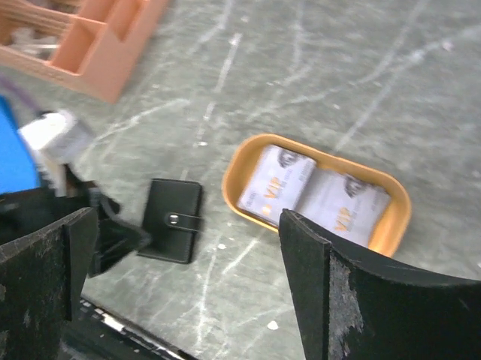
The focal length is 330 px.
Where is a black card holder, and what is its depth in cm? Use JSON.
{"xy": [173, 221], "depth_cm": 41.2}
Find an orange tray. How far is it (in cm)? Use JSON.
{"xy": [391, 225], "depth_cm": 34.2}
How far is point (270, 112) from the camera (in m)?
0.432
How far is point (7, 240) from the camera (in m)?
0.282
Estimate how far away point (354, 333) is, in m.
0.079
